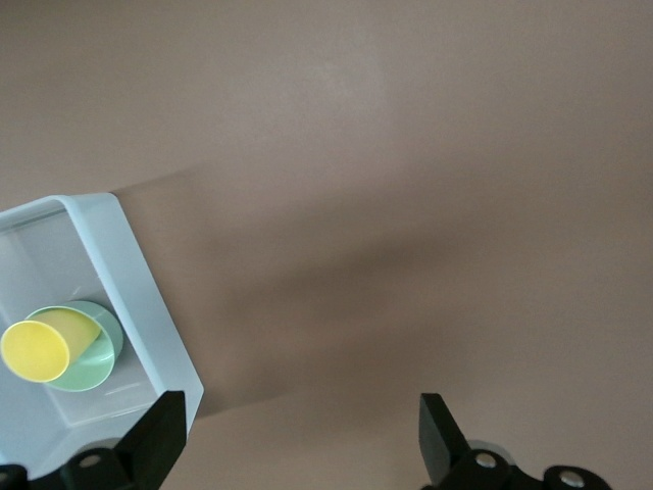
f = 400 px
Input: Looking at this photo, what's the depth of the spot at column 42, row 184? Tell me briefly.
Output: Close to 48.7 centimeters.
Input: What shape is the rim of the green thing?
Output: Round
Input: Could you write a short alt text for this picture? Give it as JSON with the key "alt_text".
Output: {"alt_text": "A robot gripper's view of a pale blue bin holding a yellow cup and a mint-green one on a plain brown surface."}
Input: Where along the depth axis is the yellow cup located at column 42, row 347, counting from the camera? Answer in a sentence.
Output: That's 45.2 centimeters.
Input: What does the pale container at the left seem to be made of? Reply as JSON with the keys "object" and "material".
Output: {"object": "pale container", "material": "plastic"}
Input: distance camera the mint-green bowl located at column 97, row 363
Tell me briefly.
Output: Around 52.7 centimeters.
